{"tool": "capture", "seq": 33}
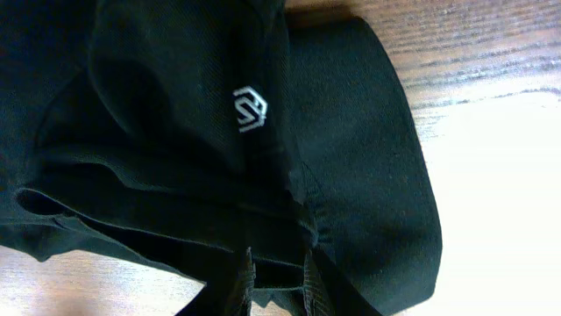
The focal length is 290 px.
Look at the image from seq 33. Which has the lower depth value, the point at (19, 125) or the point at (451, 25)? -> point at (451, 25)
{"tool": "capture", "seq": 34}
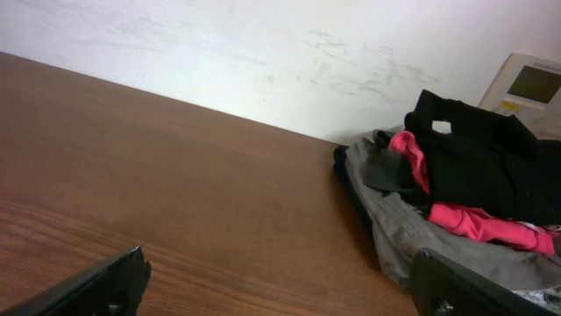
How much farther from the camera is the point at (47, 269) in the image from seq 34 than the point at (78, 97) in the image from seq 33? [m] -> 0.081
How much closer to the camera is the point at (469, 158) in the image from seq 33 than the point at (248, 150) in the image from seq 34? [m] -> 0.370
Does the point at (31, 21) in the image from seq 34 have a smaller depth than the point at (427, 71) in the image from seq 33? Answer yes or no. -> No.
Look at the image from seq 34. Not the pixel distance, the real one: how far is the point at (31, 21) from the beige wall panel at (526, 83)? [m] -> 0.980
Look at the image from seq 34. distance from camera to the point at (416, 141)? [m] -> 0.369
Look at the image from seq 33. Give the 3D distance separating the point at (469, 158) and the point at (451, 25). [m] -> 0.064
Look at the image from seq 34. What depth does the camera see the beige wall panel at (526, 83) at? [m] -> 0.516
